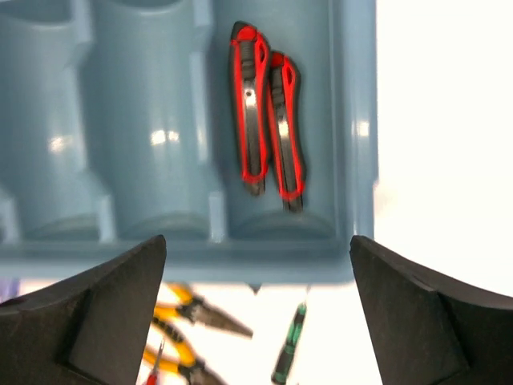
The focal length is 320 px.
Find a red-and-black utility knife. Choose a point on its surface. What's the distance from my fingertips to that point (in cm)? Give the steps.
Where the fingertips would meet: pixel (256, 244), depth: about 14.9 cm
Red-and-black utility knife: pixel (250, 51), depth: about 28.2 cm
Forward = object depth - fingertip depth = 28.2 - 14.9 = 13.3 cm
Right of the fingertips: about -0.7 cm
Down from the fingertips: about -15.2 cm
Straight-line distance = sqrt(forward^2 + right^2 + down^2) = sqrt(13.3^2 + (-0.7)^2 + (-15.2)^2) = 20.2 cm
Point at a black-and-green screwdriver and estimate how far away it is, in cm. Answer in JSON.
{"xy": [285, 357], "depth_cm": 35.0}
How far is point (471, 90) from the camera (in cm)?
29.2
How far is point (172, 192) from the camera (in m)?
0.348
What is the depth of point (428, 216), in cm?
31.4
